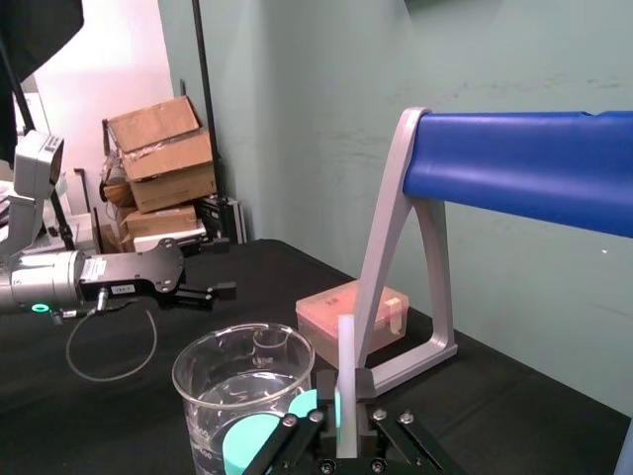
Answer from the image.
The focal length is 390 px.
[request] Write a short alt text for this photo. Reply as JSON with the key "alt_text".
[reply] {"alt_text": "A robot workspace with a glass beaker on a black-covered table, a second robot arm on the left and cardboard boxes stacked behind."}
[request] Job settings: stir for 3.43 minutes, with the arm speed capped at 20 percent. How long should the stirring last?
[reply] 3.43 minutes
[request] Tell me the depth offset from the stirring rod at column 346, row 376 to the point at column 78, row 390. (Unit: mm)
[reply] Roughly 258 mm
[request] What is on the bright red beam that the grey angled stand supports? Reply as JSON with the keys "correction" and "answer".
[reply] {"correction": "The beam is blue, not red.", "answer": "Nothing can be seen resting on the blue beam."}
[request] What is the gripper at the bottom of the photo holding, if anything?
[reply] It is holding an upright, whitish translucent rod.
